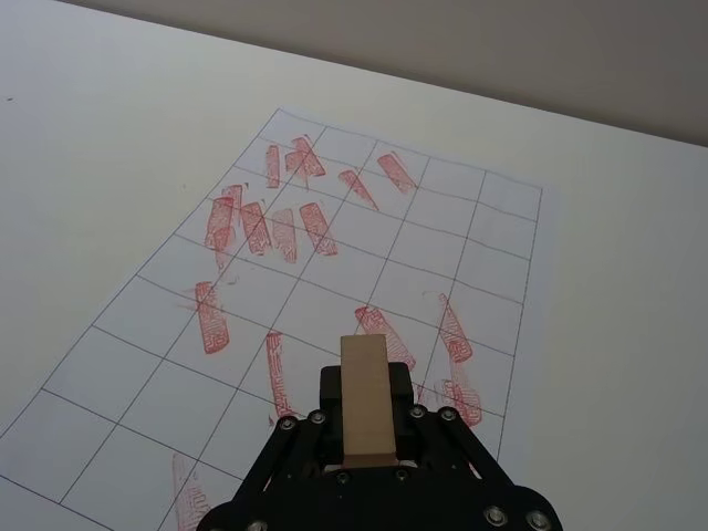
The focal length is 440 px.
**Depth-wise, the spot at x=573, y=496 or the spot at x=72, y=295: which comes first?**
The spot at x=573, y=496

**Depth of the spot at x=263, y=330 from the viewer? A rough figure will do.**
About 233 millimeters

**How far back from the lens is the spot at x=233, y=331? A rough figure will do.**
About 232 millimeters

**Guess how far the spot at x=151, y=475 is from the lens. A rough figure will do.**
About 197 millimeters

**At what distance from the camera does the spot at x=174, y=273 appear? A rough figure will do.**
About 248 millimeters

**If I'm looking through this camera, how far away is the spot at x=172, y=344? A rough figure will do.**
About 227 millimeters

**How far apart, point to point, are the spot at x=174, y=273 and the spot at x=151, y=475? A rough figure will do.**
About 105 millimeters

